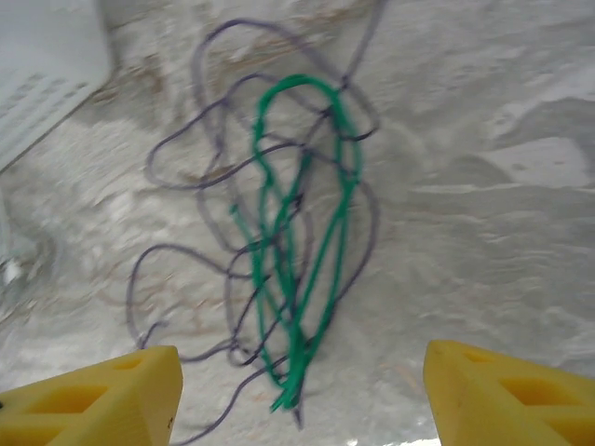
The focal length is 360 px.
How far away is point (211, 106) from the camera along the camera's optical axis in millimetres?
211

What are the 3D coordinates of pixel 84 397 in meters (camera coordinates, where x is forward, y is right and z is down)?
(0.072, -0.043, 0.035)

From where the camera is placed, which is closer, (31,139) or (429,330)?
(429,330)

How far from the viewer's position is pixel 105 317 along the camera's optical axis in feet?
0.79

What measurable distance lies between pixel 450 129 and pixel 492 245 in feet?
0.17

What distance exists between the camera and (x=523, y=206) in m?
0.14

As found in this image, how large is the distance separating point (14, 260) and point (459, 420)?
33.8cm

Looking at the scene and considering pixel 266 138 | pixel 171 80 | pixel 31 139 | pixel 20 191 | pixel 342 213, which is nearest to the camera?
pixel 342 213

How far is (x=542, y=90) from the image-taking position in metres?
0.14

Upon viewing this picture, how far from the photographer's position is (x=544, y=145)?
0.459ft

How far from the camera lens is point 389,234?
0.537ft

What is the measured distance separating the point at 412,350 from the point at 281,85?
14.4 cm

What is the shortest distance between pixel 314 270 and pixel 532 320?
0.304 feet

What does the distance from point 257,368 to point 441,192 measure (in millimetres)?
126

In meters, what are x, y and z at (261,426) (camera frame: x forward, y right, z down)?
(0.186, -0.019, 0.105)

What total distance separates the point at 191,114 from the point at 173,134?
0.057 ft

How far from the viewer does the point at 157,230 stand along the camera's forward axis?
0.736 feet

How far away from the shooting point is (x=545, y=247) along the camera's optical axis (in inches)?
5.43

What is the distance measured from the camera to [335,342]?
0.17 m

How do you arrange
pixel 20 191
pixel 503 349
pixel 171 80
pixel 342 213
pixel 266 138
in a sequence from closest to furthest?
1. pixel 503 349
2. pixel 342 213
3. pixel 266 138
4. pixel 171 80
5. pixel 20 191

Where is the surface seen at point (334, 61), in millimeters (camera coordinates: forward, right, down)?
(180, 18, -80)

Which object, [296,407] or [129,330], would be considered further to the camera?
[129,330]

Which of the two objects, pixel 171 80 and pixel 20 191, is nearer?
pixel 171 80
